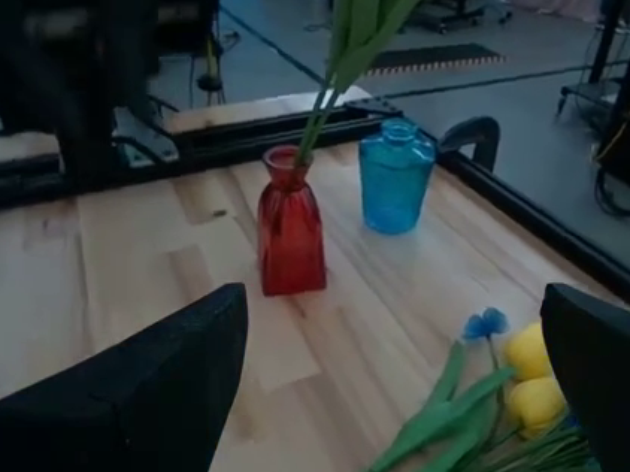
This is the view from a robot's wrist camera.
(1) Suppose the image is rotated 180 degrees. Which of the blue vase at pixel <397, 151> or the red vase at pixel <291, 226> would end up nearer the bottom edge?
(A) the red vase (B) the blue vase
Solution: (B)
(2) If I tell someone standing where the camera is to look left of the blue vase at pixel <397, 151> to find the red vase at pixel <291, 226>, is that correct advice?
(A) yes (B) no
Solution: (A)
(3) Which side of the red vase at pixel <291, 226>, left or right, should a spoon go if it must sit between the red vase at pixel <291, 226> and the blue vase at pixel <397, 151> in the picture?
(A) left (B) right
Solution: (B)
